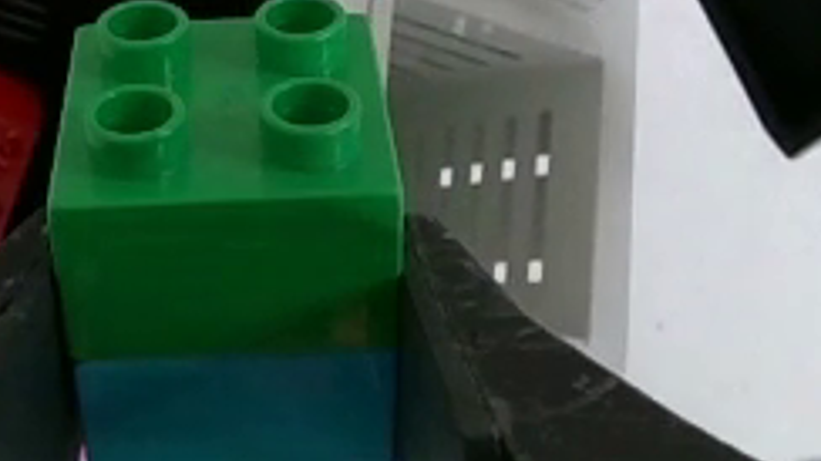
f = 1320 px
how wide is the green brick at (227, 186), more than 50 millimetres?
No.
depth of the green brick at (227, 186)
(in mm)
116 millimetres.
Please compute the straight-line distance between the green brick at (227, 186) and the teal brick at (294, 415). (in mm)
27 millimetres.
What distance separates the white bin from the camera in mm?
374 millimetres.
